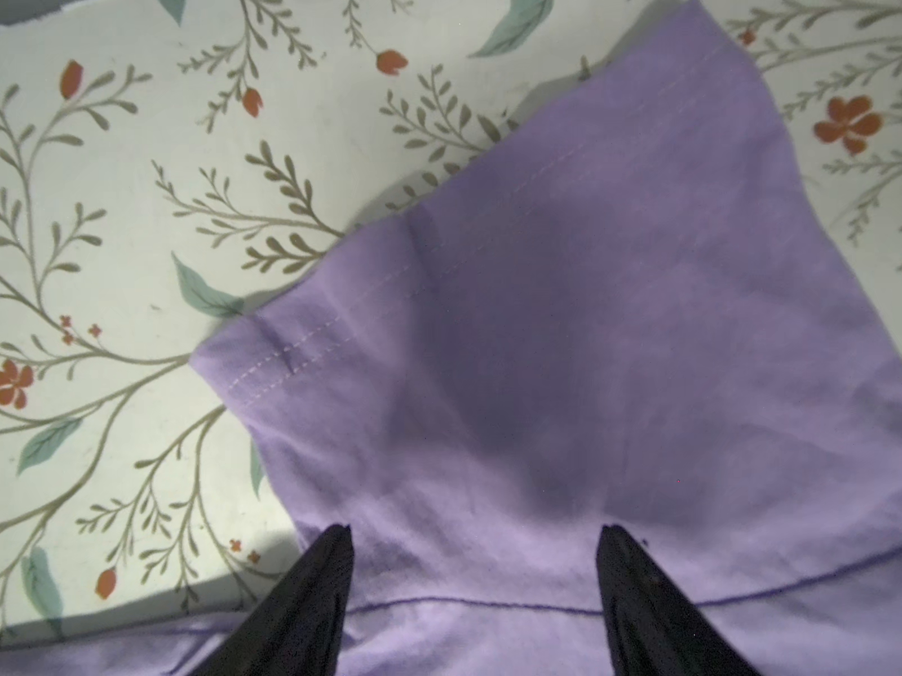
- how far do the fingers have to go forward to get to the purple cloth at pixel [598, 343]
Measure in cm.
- 3.1 centimeters
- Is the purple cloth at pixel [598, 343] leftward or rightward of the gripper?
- Right
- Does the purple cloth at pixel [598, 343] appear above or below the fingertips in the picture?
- Above
